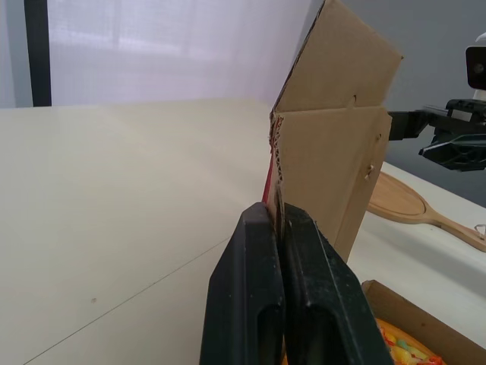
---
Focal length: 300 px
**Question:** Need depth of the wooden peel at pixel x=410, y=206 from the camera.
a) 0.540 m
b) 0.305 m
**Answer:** a) 0.540 m

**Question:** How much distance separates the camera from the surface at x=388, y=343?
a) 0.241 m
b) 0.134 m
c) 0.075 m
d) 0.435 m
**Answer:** a) 0.241 m

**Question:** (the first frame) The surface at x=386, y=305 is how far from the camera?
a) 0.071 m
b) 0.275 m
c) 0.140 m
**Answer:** b) 0.275 m

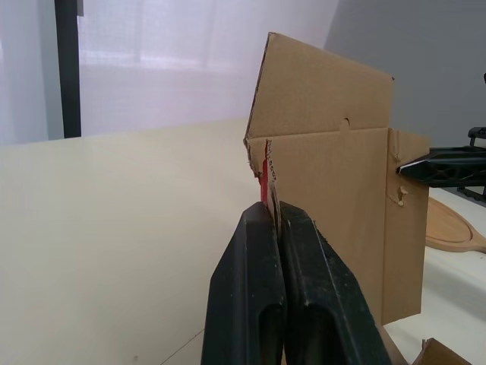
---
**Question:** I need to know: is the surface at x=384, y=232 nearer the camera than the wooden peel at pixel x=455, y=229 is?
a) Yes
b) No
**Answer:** a) Yes

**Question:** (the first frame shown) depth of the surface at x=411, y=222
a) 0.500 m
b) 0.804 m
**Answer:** a) 0.500 m

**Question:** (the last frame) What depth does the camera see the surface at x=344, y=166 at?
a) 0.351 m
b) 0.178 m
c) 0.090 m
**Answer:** b) 0.178 m

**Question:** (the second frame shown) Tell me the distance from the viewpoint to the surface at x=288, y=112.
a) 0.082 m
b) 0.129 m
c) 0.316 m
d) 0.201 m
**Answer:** b) 0.129 m

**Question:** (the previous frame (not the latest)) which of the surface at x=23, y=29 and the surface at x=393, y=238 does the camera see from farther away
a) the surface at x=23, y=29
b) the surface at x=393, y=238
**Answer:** a) the surface at x=23, y=29

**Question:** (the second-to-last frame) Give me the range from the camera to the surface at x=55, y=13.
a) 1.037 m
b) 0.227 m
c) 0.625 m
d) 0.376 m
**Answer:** c) 0.625 m

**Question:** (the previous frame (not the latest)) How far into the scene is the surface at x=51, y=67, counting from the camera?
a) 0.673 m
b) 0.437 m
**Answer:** a) 0.673 m

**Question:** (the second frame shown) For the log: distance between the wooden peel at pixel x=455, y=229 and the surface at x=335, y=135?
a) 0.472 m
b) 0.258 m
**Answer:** a) 0.472 m

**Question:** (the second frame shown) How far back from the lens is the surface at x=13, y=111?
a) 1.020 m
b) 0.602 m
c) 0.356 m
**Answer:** b) 0.602 m

